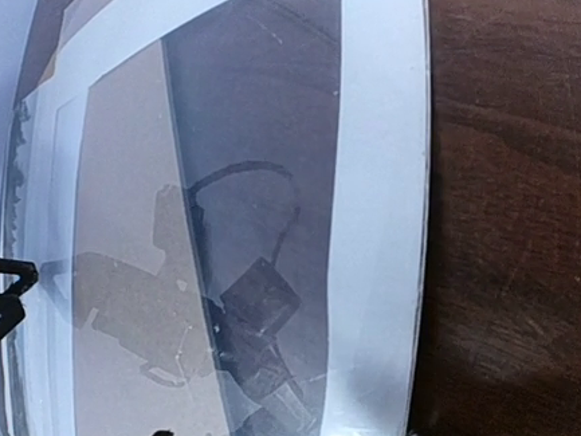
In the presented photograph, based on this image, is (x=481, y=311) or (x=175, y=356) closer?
(x=481, y=311)

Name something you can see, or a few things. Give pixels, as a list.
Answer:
- clear reflective pane (250, 137)

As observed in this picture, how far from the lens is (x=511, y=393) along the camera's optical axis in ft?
0.257

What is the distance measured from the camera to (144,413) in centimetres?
17.8

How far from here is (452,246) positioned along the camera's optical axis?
0.297ft

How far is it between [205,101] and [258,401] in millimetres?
102

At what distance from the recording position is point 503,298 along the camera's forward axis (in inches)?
3.22

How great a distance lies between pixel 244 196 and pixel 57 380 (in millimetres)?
230

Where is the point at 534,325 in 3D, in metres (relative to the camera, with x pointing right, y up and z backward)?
(0.047, -0.020, -0.077)

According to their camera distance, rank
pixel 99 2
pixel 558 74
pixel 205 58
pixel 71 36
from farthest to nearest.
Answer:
pixel 71 36, pixel 99 2, pixel 205 58, pixel 558 74

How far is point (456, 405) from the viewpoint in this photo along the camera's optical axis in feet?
0.284

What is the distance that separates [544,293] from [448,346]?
0.077 ft

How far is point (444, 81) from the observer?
9.3cm

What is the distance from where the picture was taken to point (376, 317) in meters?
0.102

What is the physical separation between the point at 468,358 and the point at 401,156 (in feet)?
0.153

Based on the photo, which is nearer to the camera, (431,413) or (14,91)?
(431,413)

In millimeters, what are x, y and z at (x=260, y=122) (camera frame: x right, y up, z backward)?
(-9, 28, -134)

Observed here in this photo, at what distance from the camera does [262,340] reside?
128 millimetres
